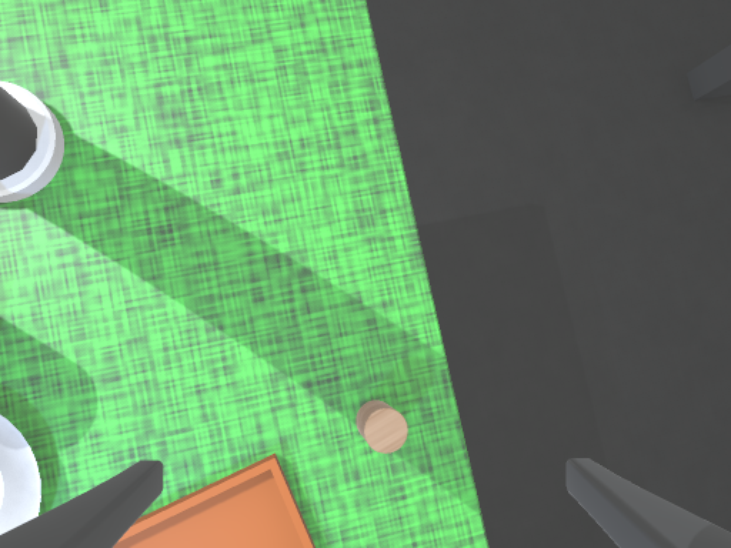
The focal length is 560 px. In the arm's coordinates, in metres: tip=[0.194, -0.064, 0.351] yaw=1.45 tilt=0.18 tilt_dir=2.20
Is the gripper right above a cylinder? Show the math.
Cylinder: pixel (381, 427)
Spot straight below the gripper: (313, 380)
Offset right in the image ≈ 0.047 m
Offset up in the image ≈ -0.030 m
Image right, in the arm's axes = (cos(yaw), sin(yaw)) = (cos(1.45), sin(1.45)) = (0.121, 0.993)
Image up, in the arm's axes = (-sin(yaw), cos(yaw)) = (-0.993, 0.121)
Move = offset right * image right + offset up * image up = 0.047 * (0.121, 0.993) + (-0.030) * (-0.993, 0.121) = (0.035, 0.043) m
New position = tip + move = (0.194, -0.064) + (0.035, 0.043) = (0.229, -0.021) m
Distance to move = sqrt(0.035^2 + 0.043^2) = 0.055 m
Lined up (within 0.02 m)? 0.055 >= 0.02, so no
